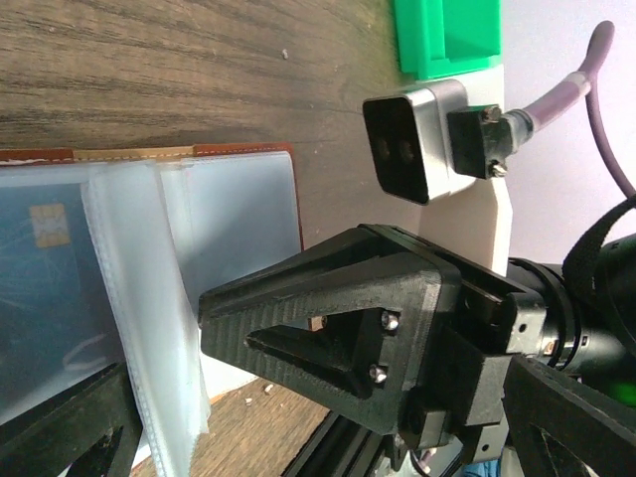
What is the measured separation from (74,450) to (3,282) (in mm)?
54

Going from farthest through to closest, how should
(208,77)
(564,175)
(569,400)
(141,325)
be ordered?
(564,175)
(208,77)
(141,325)
(569,400)

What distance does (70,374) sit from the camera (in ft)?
0.371

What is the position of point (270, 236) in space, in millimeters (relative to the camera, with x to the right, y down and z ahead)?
(-24, -3, 182)

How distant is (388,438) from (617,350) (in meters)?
0.228

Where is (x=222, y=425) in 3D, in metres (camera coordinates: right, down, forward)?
(-0.045, 0.082, 0.173)

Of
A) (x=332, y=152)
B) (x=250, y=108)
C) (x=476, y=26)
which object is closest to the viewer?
(x=250, y=108)

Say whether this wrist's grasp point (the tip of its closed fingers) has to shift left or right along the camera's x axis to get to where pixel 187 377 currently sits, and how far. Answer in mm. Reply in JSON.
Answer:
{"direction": "left", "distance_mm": 43}

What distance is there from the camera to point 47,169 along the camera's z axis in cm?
10.3

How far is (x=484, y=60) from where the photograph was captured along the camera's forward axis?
36.5 centimetres

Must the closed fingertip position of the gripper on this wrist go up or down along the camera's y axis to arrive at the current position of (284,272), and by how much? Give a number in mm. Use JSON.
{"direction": "up", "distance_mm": 22}

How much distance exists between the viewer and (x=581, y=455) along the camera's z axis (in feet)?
0.223

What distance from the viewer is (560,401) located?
0.237ft

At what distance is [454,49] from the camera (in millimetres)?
478

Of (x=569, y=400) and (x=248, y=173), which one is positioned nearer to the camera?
(x=569, y=400)

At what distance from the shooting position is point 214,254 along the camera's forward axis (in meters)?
0.156

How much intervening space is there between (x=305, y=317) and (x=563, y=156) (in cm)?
60.0

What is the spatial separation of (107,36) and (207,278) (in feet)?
0.294

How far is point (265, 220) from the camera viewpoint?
7.02 inches

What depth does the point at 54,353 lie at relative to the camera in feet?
0.358

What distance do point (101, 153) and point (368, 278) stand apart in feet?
0.313

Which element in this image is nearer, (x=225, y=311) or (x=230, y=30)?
(x=225, y=311)

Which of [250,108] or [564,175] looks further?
[564,175]

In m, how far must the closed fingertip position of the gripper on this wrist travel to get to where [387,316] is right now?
0.047

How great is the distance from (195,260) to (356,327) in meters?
0.070

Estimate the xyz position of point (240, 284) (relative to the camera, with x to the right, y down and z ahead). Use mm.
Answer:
(-31, 16, 148)

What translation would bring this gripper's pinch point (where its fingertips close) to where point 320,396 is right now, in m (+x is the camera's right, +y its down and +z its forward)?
(-0.001, 0.021, 0.045)
